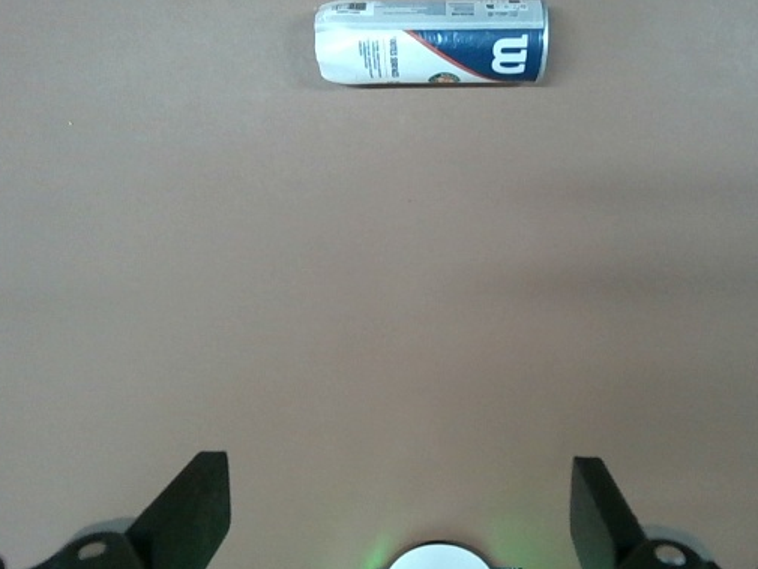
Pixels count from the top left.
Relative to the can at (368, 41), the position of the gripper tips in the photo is lower.
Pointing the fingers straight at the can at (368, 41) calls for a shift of 5 centimetres left and 23 centimetres up.
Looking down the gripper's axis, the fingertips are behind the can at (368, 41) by 37 centimetres.
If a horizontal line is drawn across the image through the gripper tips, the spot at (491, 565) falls below it.
